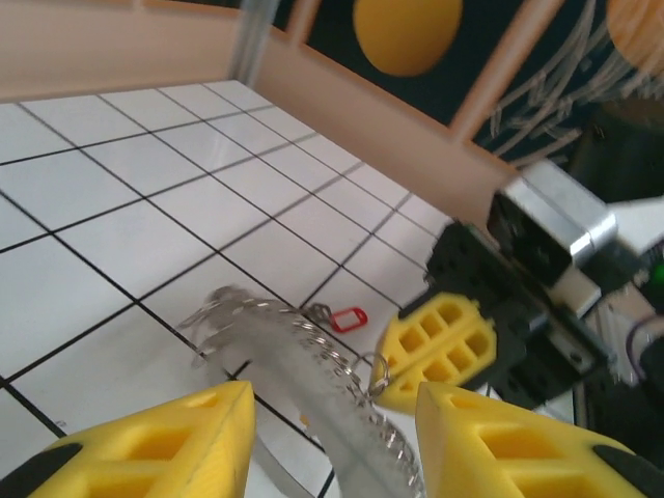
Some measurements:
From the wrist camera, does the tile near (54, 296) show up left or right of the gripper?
left
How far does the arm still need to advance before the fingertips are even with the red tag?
0.260 m
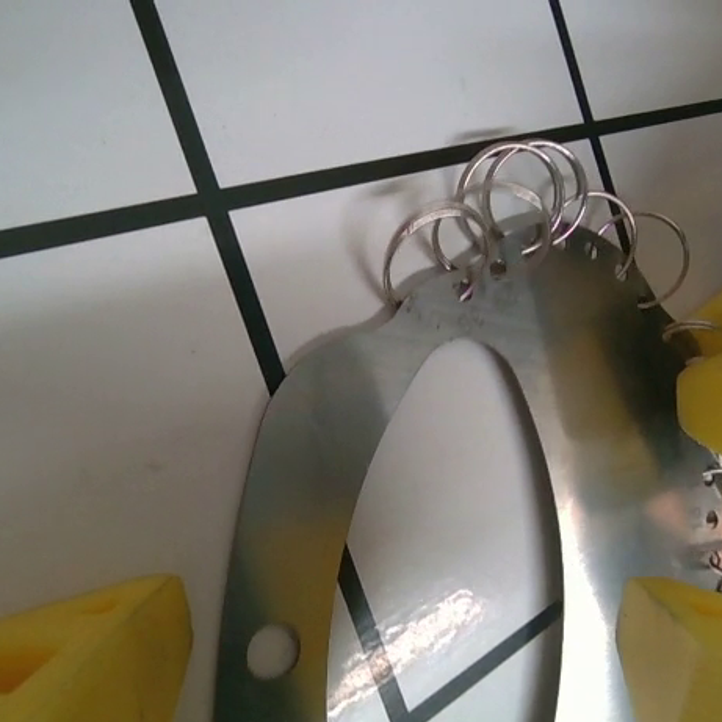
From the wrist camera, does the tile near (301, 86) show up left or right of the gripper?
left
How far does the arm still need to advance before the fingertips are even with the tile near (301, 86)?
0.057 m
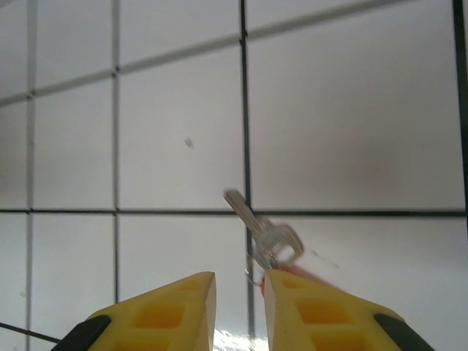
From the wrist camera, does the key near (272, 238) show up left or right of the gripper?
right
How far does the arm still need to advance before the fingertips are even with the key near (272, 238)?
0.056 m
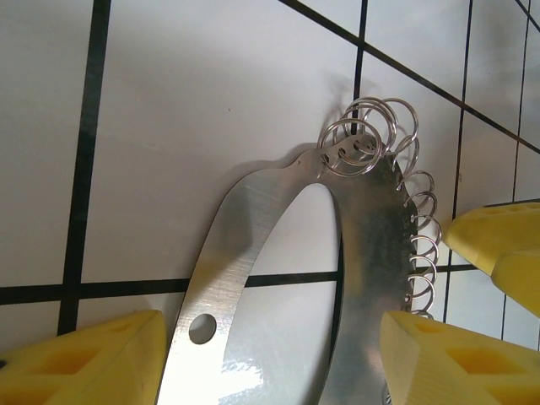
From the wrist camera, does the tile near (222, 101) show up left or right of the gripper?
left
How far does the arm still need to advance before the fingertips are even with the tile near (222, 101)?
0.039 m
